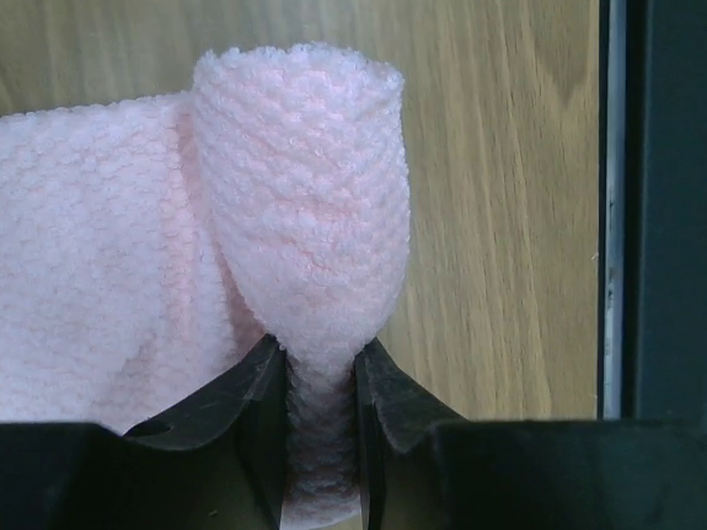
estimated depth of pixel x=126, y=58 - 0.133 m.
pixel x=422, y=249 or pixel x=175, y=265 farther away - Pixel x=422, y=249.
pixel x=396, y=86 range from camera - 0.127 m.
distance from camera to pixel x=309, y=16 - 0.146 m.
